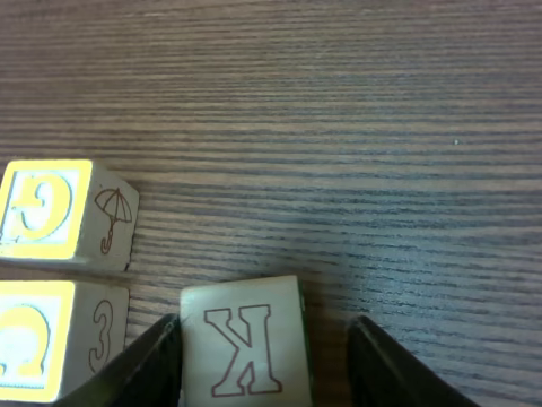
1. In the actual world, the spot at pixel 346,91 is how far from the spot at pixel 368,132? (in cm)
I'd say 1.9 cm.
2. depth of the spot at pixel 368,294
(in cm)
Depth: 11.4 cm.
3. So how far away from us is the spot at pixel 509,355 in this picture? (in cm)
Around 10.4 cm.
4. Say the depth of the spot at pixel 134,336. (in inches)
4.7 in or so.
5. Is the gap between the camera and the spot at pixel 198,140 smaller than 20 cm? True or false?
True
